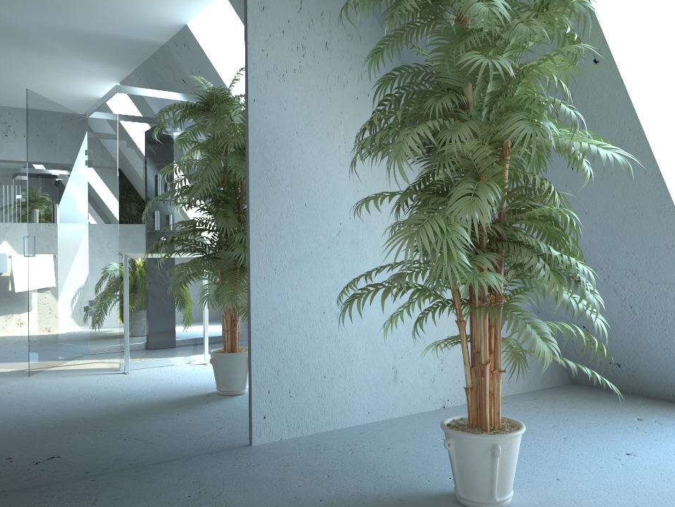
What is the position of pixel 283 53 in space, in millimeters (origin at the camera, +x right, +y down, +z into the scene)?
(-252, -926, 2953)

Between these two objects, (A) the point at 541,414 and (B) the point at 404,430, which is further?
(A) the point at 541,414

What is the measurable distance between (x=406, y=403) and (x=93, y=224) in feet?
5.86

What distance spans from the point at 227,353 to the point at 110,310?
0.54 metres

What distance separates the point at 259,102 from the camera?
9.47 ft

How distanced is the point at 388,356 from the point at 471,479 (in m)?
1.21

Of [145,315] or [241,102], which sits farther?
[241,102]

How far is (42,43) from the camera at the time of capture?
7.94 feet

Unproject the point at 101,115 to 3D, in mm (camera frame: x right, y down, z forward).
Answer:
(-931, -542, 2533)

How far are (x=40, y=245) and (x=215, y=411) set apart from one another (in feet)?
3.25

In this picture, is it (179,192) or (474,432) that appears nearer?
(474,432)

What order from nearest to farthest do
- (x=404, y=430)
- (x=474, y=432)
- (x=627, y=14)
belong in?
(x=474, y=432) → (x=627, y=14) → (x=404, y=430)

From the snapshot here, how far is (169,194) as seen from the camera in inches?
105

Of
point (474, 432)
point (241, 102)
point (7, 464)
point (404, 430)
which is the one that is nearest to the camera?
point (474, 432)

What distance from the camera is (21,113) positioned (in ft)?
7.81

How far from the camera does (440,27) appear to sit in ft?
6.48

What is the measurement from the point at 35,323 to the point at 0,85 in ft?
2.88

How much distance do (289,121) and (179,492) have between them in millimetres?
1645

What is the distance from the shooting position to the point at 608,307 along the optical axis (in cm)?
340

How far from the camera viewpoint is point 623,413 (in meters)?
3.30

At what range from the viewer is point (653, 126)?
2628 millimetres

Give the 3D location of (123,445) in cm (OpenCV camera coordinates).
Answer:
(-85, 76, 257)

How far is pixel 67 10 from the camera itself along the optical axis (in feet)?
8.09
